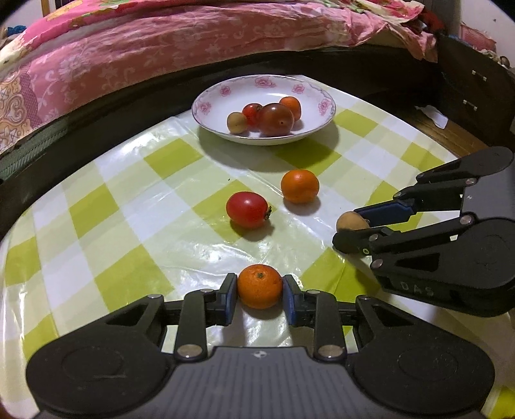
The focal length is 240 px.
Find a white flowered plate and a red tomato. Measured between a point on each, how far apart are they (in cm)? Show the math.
White flowered plate: at (228, 96), depth ≈ 31.5 cm
Red tomato: at (249, 210), depth ≈ 18.4 cm
Difference across the image ≈ 18.0 cm
Depth difference = 31.5 − 18.4 = 13.1 cm
Total distance = √(difference across the image² + depth difference²) = √(18.0² + 13.1²) = 22.3 cm
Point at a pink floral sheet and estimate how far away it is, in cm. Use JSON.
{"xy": [95, 67], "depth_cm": 20.0}
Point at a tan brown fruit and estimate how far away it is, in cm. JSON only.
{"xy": [351, 220], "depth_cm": 17.2}
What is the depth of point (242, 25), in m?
0.288
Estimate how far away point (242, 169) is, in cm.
24.6
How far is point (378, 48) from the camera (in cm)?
51.5
